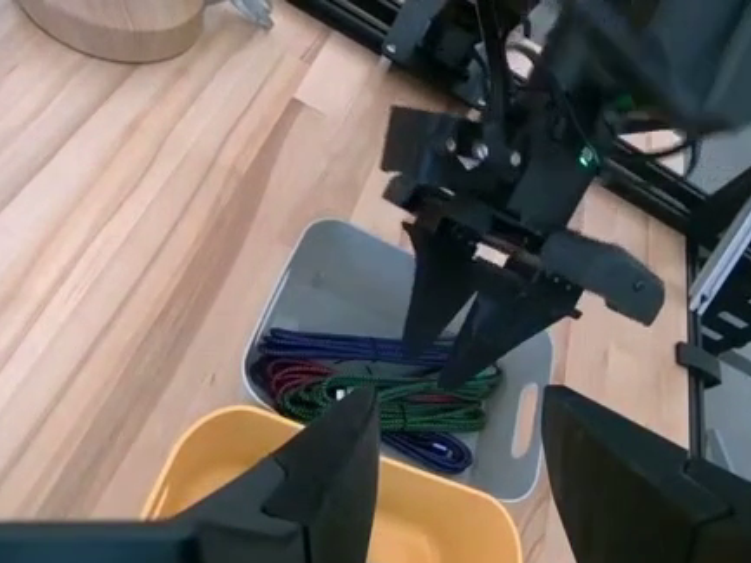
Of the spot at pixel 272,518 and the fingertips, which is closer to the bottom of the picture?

the spot at pixel 272,518

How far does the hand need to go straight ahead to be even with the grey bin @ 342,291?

roughly 31.3 cm

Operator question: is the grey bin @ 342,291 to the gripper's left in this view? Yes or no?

yes

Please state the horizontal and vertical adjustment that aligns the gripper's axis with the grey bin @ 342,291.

left by 6.6 cm; down by 7.3 cm

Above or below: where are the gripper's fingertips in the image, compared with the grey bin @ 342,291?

below

